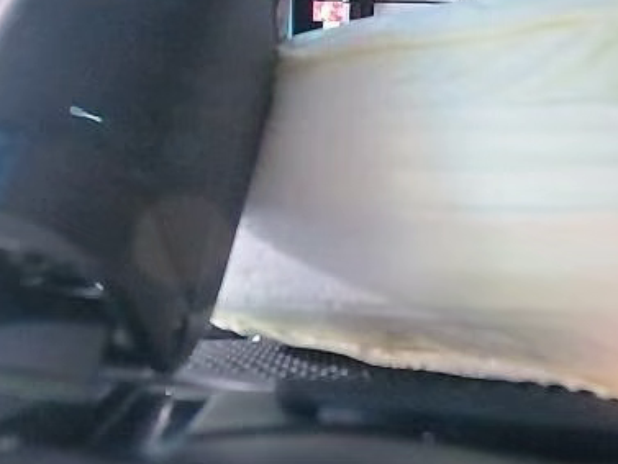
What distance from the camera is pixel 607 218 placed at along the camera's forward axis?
0.235 ft

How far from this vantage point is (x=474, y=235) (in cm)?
7.6

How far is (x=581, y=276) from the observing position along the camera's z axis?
0.07 metres

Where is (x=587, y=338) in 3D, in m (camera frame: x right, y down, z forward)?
(0.042, 0.016, 0.076)

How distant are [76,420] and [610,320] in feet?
0.24

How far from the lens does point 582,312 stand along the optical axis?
0.07m

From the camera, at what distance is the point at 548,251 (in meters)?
0.07

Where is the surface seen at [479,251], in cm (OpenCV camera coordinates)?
(2.6, 0.3, 7.6)

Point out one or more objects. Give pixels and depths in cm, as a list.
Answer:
- pale cabbage (541,200): 7.3 cm

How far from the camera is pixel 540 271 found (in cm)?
7.5

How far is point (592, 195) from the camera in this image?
0.07 meters

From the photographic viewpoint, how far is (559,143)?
7.2cm
